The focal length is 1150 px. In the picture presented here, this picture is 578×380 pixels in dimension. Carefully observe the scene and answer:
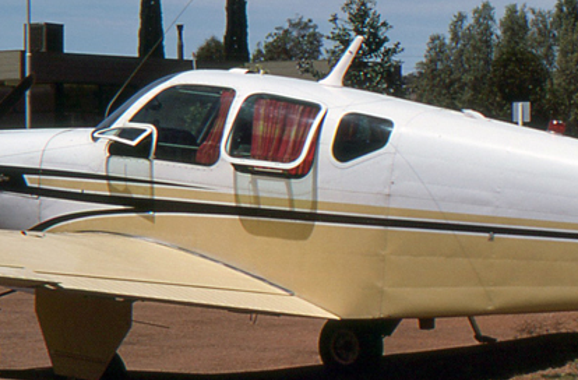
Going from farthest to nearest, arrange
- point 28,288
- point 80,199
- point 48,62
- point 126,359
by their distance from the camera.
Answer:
point 48,62
point 126,359
point 80,199
point 28,288

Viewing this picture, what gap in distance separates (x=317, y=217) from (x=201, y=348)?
4.08 meters

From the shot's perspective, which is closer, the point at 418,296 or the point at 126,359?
the point at 418,296

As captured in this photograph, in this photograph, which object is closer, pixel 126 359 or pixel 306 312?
pixel 306 312

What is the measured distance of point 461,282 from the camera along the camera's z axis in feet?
29.3

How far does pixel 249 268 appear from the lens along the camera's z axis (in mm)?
9606

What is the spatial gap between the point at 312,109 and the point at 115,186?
1903mm

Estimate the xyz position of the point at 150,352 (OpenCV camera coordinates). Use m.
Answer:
(-1.49, 1.76, 12.59)

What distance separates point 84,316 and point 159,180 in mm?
1405

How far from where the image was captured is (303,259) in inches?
371

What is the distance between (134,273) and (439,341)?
207 inches

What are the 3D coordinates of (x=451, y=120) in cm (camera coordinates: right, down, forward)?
(132, -56, 928)

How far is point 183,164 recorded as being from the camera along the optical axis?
32.4 feet

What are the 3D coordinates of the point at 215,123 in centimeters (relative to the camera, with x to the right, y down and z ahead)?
(-60, -55, 974)

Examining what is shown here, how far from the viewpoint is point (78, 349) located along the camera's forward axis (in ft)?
30.0

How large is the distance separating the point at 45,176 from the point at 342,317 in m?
3.03

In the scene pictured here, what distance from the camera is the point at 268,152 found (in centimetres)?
950

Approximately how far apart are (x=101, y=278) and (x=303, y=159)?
1.91 m

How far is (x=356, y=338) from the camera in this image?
10.7 m

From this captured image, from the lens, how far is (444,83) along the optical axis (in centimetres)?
7382

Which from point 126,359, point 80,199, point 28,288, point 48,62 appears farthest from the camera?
point 48,62

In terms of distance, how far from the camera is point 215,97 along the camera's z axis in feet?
32.2
